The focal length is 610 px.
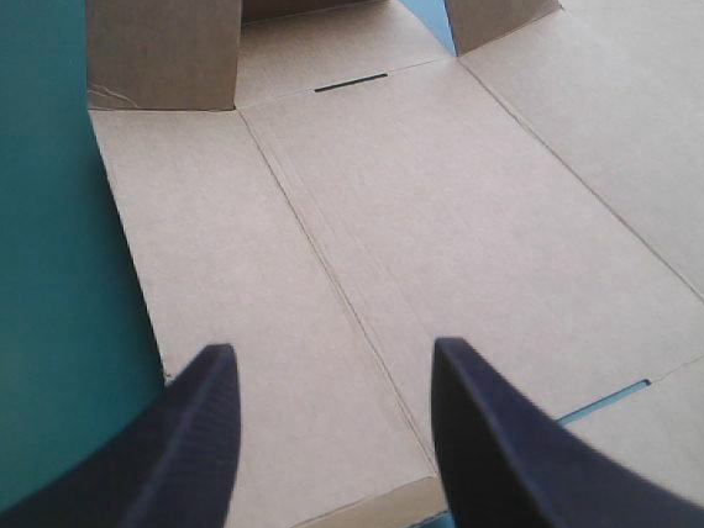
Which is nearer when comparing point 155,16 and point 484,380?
point 484,380

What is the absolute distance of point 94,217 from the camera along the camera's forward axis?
13.79 inches

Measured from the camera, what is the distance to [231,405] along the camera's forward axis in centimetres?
11.1

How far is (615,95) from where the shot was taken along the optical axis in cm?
44.9

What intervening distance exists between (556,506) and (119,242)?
12.39 inches

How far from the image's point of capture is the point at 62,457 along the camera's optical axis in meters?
0.266

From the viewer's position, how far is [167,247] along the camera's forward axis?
340mm

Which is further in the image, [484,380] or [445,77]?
[445,77]

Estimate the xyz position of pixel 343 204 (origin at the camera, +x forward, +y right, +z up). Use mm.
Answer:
(368, -5, 36)

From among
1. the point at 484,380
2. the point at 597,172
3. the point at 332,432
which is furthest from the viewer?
the point at 597,172

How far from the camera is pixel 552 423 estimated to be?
88mm

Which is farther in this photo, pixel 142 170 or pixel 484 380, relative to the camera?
pixel 142 170

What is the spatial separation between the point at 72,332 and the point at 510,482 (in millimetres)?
277

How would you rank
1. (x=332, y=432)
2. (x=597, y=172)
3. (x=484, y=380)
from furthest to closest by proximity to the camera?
(x=597, y=172), (x=332, y=432), (x=484, y=380)

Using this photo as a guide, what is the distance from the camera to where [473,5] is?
47.6 cm

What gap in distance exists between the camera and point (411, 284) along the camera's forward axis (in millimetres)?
334

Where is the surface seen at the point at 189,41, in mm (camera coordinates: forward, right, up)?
(387, -106, 145)

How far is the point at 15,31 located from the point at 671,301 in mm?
493

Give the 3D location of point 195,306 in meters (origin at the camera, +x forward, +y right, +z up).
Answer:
(0.317, -0.081, -0.022)

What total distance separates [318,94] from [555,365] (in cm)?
24.7

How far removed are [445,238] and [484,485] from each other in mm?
272

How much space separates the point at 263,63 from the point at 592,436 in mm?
332

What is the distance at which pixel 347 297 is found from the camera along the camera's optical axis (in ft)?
1.070
